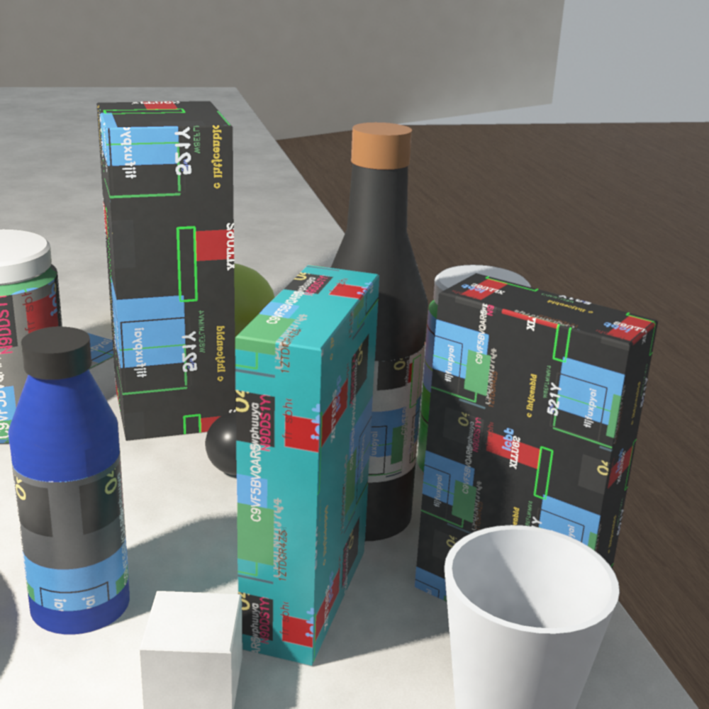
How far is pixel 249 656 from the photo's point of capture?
0.481 metres

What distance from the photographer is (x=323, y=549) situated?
462 millimetres

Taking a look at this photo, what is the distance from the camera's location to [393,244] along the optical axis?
20.12 inches

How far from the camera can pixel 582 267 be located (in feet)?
10.771

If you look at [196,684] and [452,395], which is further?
[452,395]

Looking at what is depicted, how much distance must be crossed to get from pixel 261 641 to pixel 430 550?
10.0 centimetres

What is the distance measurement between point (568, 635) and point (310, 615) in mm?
128

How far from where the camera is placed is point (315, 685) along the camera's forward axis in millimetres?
465

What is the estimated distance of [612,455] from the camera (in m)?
0.440

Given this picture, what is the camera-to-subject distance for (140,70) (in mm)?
4228

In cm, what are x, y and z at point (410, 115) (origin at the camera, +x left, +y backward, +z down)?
(-29.8, -529.4, -128.1)

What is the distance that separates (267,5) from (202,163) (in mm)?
4189

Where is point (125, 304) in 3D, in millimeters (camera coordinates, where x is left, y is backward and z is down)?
(144, -622, -31)

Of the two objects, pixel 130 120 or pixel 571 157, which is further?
pixel 571 157

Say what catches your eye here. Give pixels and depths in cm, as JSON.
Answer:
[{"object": "box", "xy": [303, 456], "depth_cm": 42.9}]

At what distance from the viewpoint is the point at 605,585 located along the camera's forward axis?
1.397ft

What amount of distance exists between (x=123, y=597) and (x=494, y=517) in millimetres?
192

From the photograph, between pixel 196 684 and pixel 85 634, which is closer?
pixel 196 684
